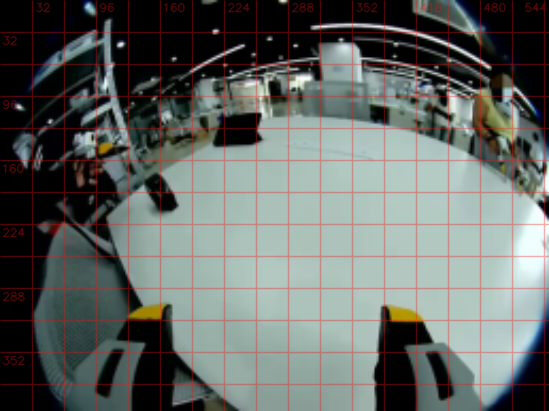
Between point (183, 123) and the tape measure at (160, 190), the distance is 181.4in.
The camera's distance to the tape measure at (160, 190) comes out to 14.6in.
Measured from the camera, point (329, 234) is 10.1in away.
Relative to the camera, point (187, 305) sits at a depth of 7.8in.
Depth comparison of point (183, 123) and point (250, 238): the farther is point (183, 123).
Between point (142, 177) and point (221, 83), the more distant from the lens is point (221, 83).
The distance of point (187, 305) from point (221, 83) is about 253.6in.
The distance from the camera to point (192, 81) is 164.6in.
